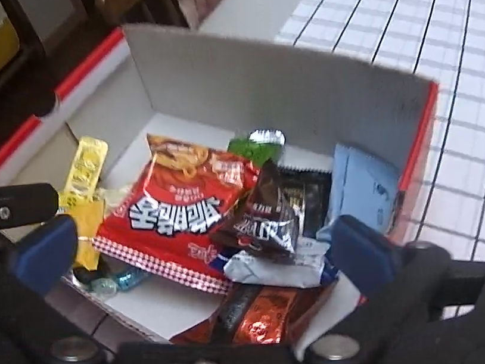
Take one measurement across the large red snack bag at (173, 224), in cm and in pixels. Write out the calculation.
Physical size ~ 10.0 cm
Edge pixels: (158, 274), (198, 145)
Size in the image = sqrt((198 - 158)**2 + (274 - 145)**2) = 135 px
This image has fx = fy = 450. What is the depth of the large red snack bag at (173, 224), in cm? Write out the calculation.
Distance = focal length * physical size / size in the image = 450 * 10.0 / 135 = 33.3 cm
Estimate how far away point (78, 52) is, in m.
2.040
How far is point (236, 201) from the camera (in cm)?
30.9
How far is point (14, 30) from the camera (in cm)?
184.1
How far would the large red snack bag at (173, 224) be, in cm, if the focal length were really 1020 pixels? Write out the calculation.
Distance = focal length * physical size / size in the image = 1020 * 10.0 / 135 = 75.6 cm
